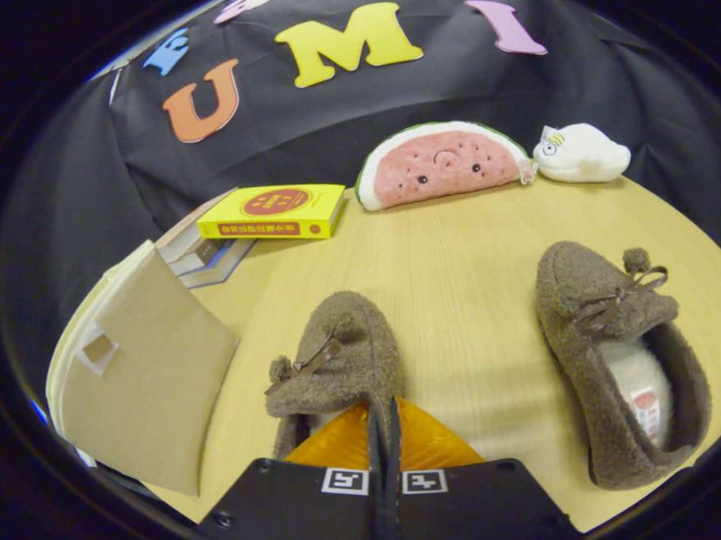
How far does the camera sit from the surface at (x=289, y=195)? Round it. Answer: 49 centimetres.
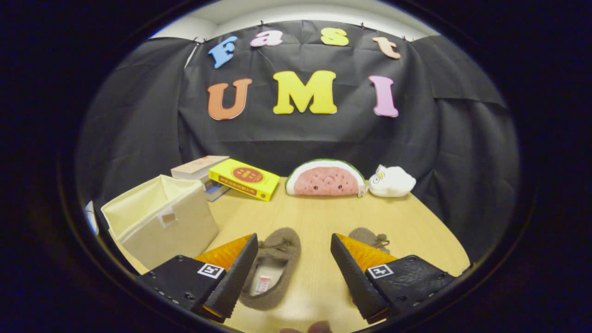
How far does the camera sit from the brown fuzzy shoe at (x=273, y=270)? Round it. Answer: 22 centimetres.
